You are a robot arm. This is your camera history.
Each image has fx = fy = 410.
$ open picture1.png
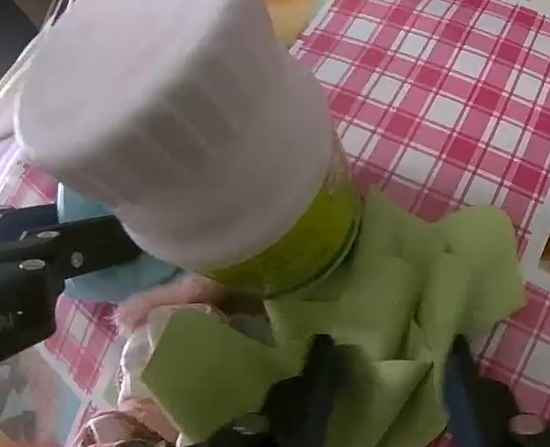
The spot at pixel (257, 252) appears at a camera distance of 9.0 cm.
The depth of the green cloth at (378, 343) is 11.3 cm.
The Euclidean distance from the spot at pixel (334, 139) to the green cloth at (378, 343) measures 6.0 cm.
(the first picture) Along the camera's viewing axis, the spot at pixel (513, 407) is 7.4 cm out.
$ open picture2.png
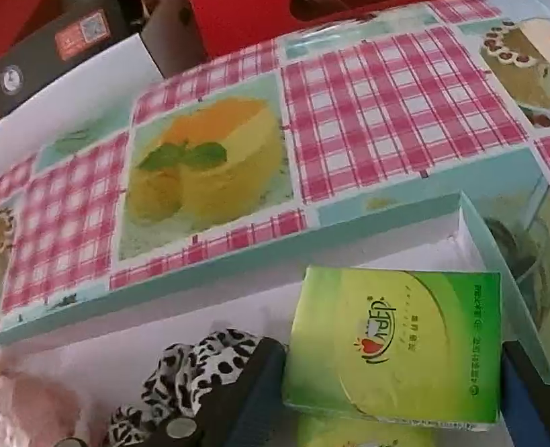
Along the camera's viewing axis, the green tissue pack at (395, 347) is 11.0 cm out.
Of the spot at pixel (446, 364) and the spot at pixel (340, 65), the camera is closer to the spot at pixel (446, 364).
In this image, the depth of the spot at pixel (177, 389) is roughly 14.7 cm.
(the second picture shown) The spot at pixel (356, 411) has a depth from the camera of 10.5 cm.
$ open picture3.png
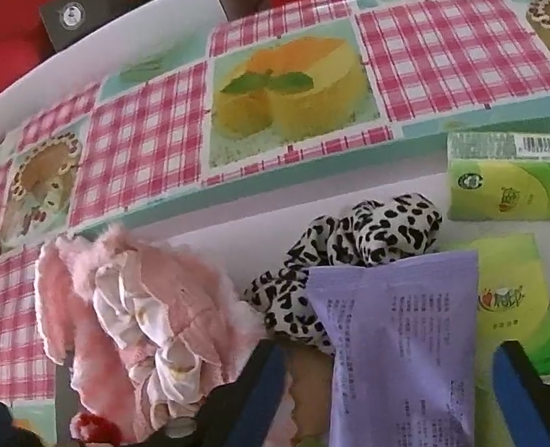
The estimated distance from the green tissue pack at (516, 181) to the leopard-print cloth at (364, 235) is 6.9 cm.
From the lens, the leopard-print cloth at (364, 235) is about 15.8 cm away.
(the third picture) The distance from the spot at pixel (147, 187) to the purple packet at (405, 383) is 21.9 cm.
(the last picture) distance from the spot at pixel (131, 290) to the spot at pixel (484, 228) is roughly 16.3 cm
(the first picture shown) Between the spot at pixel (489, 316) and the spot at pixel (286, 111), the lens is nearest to the spot at pixel (286, 111).
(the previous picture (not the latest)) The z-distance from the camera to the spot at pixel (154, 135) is 28.7 cm.
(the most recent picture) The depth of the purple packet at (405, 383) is 12.4 cm.
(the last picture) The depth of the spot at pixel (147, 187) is 28.0 cm.
